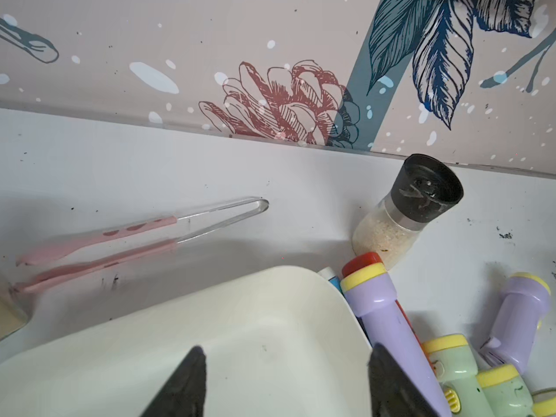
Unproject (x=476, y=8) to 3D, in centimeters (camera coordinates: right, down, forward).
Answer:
(27.0, -25.4, 37.6)

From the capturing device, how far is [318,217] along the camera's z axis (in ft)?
1.261

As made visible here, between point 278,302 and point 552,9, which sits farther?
point 552,9

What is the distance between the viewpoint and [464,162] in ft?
1.913

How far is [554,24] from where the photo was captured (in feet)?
1.313

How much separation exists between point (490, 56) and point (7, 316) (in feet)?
2.080

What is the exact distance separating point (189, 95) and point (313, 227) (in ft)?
0.827

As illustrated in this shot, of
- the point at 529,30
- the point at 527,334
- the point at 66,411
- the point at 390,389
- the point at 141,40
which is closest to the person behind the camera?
the point at 390,389

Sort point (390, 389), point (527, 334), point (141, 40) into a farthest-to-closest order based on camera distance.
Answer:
point (141, 40), point (527, 334), point (390, 389)

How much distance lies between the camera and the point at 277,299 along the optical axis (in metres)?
0.268

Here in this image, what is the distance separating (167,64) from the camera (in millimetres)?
388

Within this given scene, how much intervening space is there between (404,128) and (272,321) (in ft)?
1.308

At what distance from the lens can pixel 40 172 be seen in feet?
1.079

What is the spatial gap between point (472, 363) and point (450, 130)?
391mm

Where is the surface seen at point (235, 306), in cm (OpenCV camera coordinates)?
(-3.4, 7.4, 24.6)

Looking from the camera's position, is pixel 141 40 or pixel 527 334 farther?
pixel 141 40

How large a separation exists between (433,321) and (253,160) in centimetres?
29.2

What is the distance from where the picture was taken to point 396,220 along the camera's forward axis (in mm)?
307

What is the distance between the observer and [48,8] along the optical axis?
0.327m

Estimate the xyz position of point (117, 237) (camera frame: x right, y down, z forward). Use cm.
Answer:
(-15.2, 2.5, 28.4)

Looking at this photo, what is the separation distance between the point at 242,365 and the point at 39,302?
0.178 m

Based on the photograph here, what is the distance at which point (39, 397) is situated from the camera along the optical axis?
0.672 feet

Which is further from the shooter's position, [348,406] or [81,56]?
[81,56]
